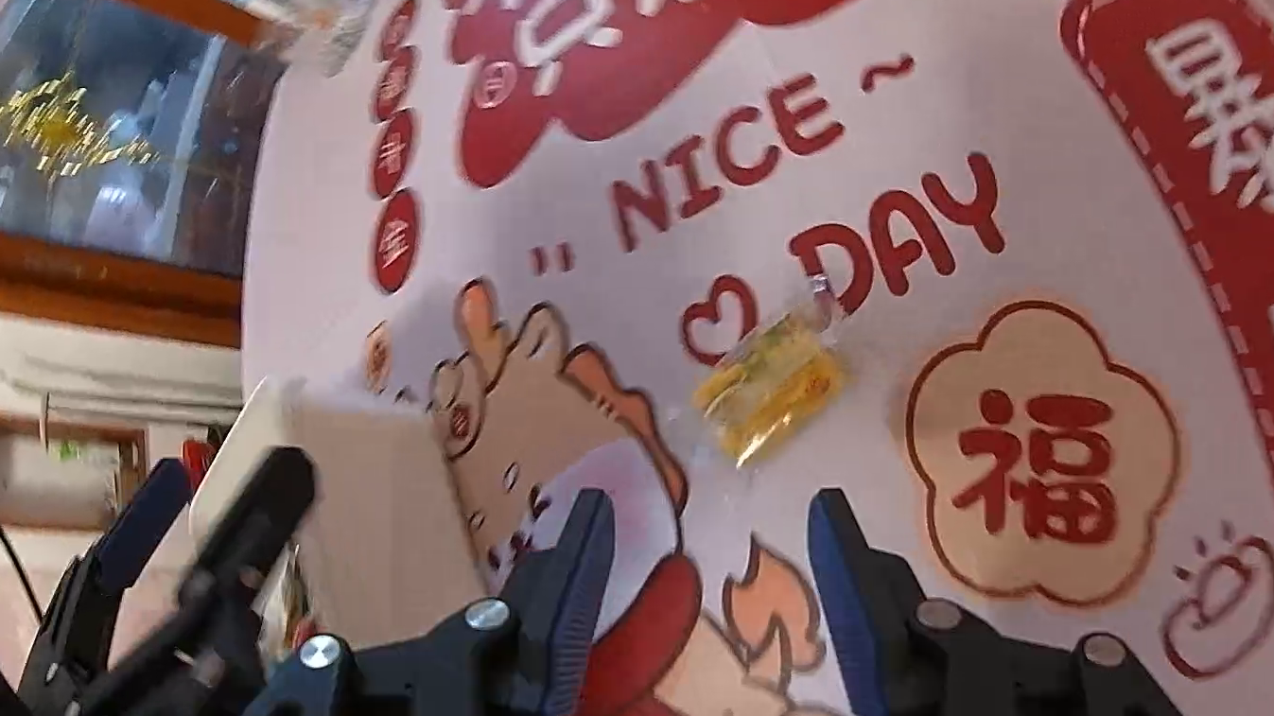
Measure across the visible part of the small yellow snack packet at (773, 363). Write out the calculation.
Actual size ≈ 2.9 cm
Endpoints: (749, 335), (814, 413)
Apparent size = √((814 - 749)² + (413 - 335)²) = 102 px
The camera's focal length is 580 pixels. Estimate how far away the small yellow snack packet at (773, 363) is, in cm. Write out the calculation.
Depth = focal length · actual size / apparent size = 580 · 2.9 / 102 = 16.5 cm
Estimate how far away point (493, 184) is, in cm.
24.9
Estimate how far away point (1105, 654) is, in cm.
6.0
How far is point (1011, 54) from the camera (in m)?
0.149
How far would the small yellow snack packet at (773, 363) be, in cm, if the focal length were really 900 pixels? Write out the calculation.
Depth = focal length · actual size / apparent size = 900 · 2.9 / 102 = 25.6 cm
